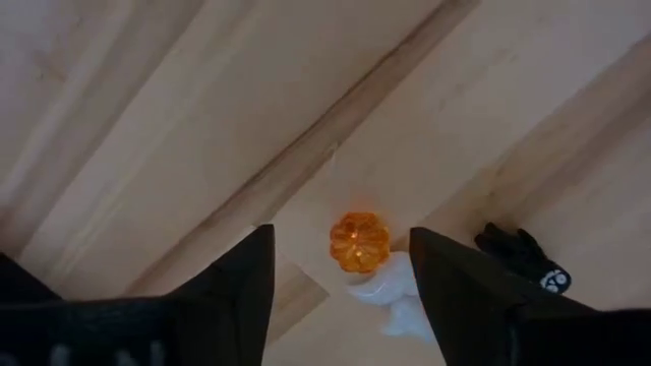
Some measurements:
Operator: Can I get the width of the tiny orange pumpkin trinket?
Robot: 22 millimeters
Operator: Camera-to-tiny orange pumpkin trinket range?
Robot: 121 millimeters
